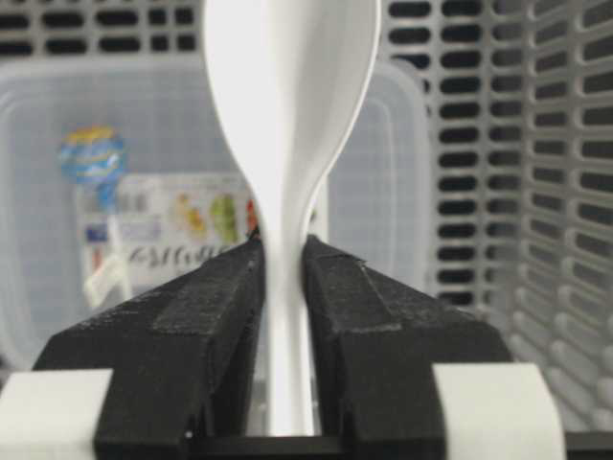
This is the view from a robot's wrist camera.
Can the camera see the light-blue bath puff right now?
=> no
depth of the basket walls located at (556, 192)
[cm] Number only.
=> 32.0
How far off is the spot at (567, 332) from whoever took this picture? [cm] Number only.
=> 32.3
